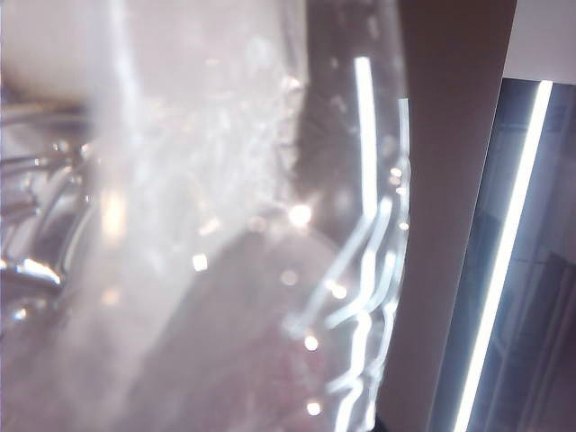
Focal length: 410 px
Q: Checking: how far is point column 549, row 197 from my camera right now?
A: Point column 549, row 197 is at a depth of 2.04 m.
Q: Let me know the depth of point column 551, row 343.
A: The photo places point column 551, row 343 at a depth of 2.14 m.
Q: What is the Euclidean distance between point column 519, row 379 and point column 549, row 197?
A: Measured point to point, point column 519, row 379 and point column 549, row 197 are 0.98 m apart.
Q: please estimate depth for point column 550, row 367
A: The depth at point column 550, row 367 is 2.16 m.
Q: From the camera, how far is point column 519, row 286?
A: In camera coordinates, point column 519, row 286 has a depth of 2.13 m.
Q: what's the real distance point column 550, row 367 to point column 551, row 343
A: From point column 550, row 367 to point column 551, row 343 it is 0.14 m.
